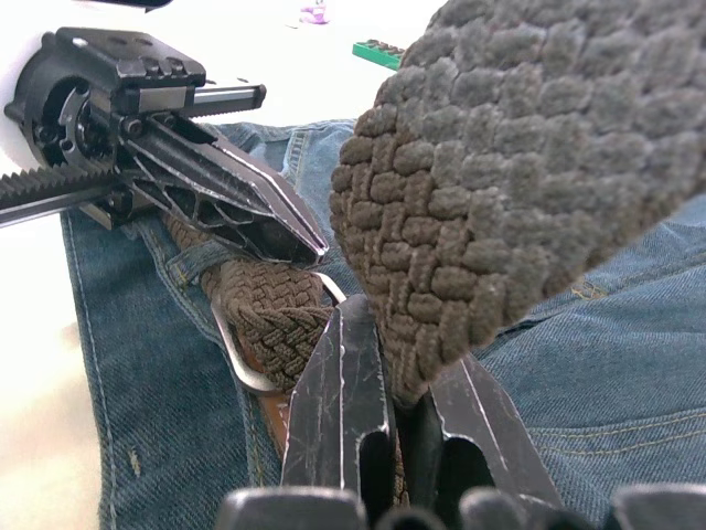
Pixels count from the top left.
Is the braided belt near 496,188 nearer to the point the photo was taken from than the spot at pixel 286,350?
yes

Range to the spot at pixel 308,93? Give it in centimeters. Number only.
38.8

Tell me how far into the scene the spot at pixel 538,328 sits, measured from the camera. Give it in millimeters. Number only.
164

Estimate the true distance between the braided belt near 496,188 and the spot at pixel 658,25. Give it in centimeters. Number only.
2.5

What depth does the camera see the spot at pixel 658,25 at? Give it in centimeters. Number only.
4.9

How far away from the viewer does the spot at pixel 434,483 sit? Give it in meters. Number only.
0.062

